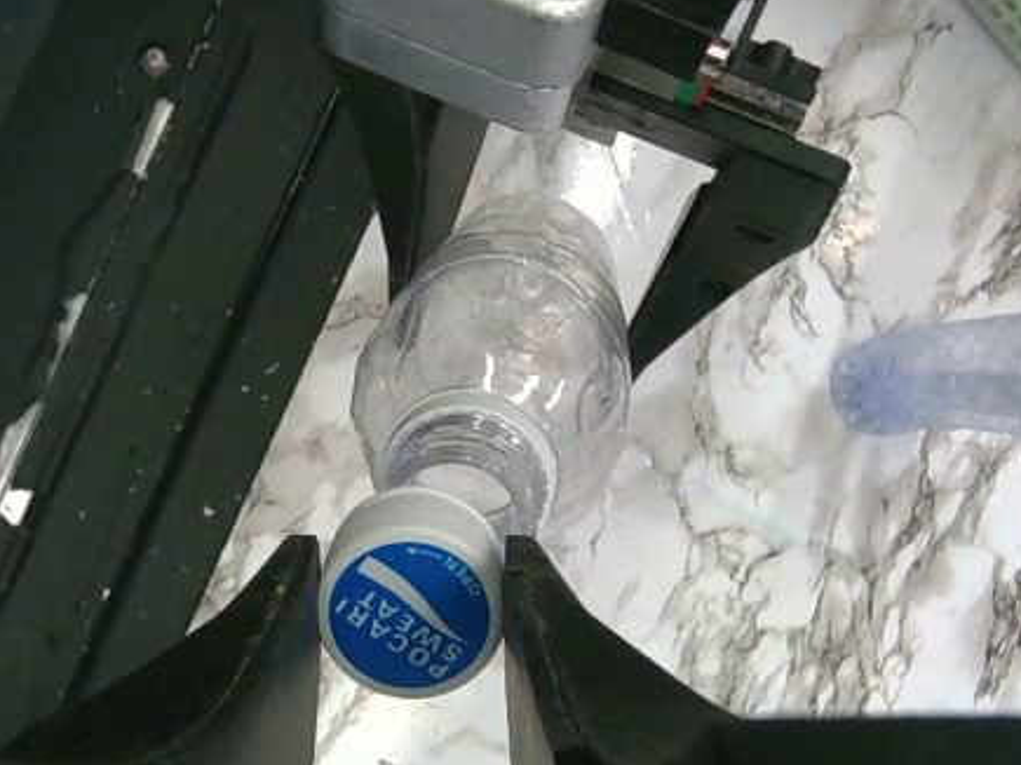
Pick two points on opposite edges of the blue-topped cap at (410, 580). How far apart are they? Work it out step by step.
True span ≈ 3.2 cm
Edge pixels: (410, 489), (410, 695)
Apparent span = 695 - 489 = 206 px
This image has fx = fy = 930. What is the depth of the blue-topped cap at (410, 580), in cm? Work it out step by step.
Distance = focal length * true span / apparent span = 930 * 3.2 / 206 = 14.4 cm
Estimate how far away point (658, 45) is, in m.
0.13
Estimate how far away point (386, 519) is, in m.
0.14
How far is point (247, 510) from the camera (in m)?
0.42
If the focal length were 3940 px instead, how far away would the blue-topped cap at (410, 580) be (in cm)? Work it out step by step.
Distance = focal length * true span / apparent span = 3940 * 3.2 / 206 = 61.2 cm
